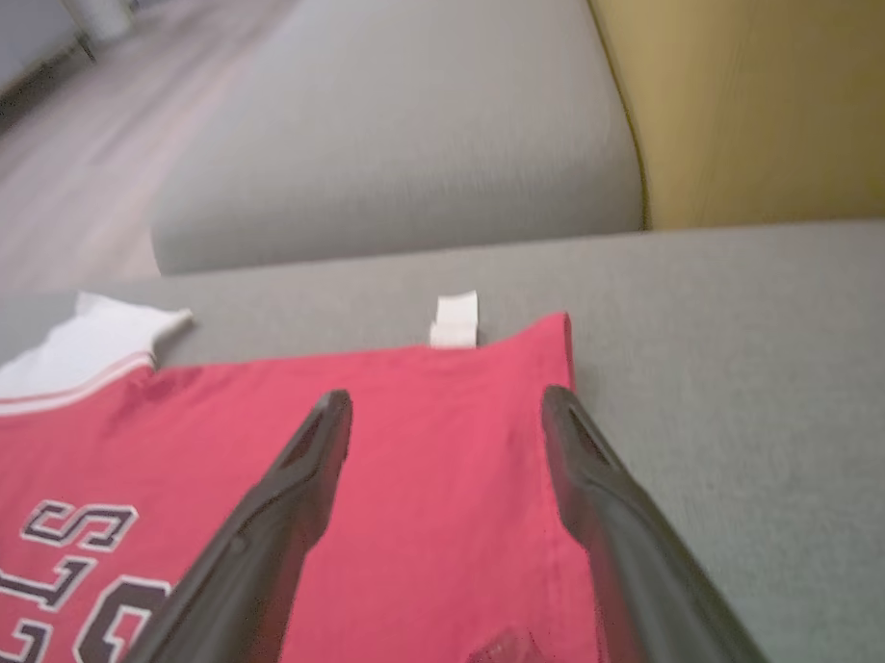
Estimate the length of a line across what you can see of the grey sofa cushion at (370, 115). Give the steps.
Real size: about 50.8 cm
Edge pixels: (201, 131), (616, 92)
Size in the image = sqrt((616 - 201)^2 + (131 - 92)^2) = 417 px
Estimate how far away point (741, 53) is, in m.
0.309
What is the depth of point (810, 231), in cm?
30.2
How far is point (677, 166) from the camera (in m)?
0.410
